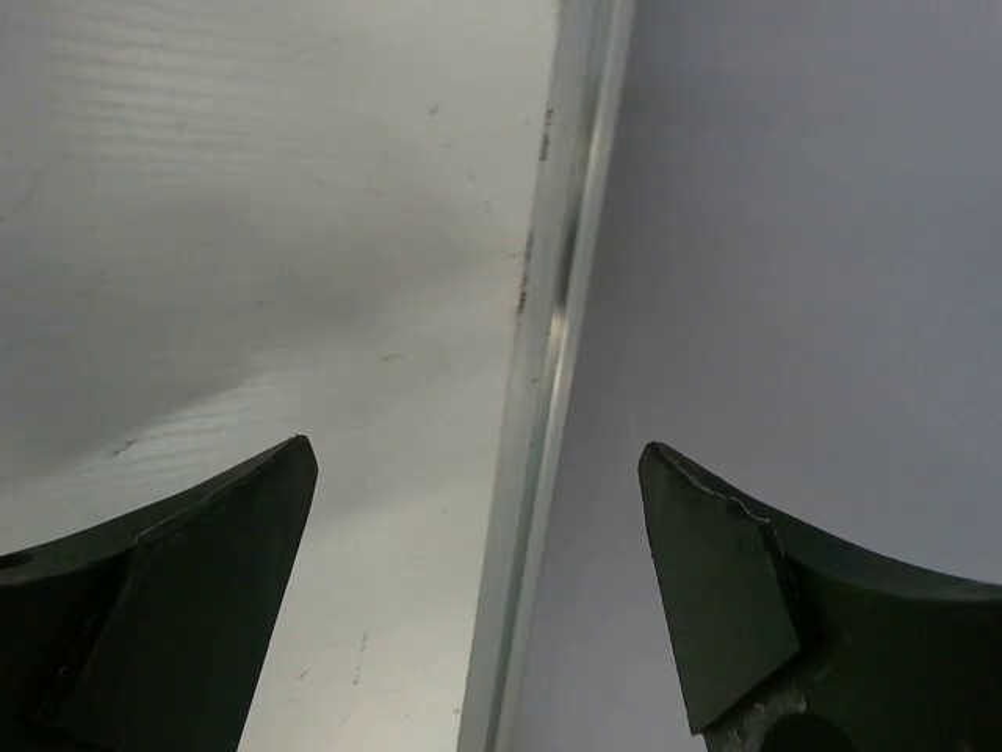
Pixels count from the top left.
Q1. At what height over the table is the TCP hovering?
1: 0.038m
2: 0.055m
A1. 2: 0.055m

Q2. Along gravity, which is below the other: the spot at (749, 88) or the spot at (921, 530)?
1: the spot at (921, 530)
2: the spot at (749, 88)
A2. 2: the spot at (749, 88)

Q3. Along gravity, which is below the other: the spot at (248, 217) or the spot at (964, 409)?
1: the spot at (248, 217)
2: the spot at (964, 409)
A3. 1: the spot at (248, 217)

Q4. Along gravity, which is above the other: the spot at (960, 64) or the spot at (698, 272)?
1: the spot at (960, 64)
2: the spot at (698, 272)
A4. 1: the spot at (960, 64)

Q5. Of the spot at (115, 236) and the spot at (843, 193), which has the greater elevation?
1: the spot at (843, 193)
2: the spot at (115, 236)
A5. 1: the spot at (843, 193)

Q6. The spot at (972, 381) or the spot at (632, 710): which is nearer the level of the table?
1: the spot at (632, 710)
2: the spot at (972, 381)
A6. 1: the spot at (632, 710)

